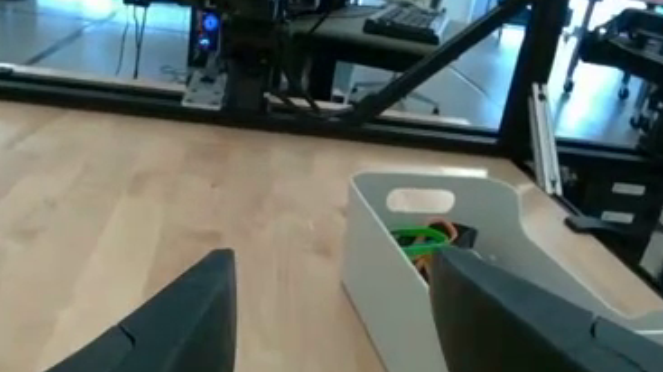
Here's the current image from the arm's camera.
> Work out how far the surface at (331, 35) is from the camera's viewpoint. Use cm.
About 116.8 centimeters.
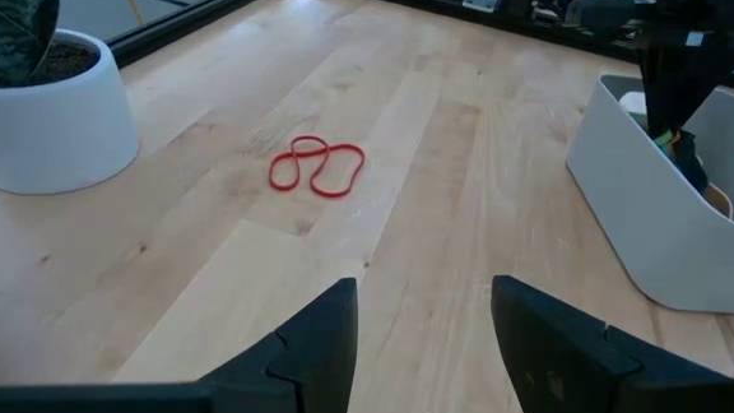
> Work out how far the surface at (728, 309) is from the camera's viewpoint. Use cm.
About 25.6 centimeters.
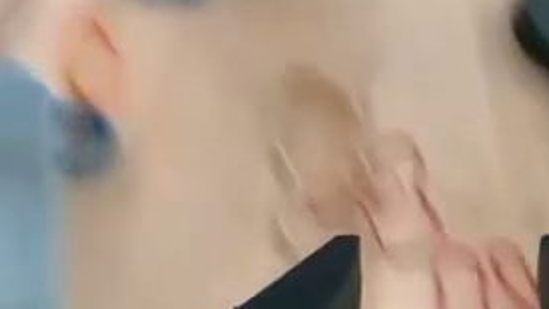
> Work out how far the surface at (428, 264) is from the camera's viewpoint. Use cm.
About 38.2 centimeters.
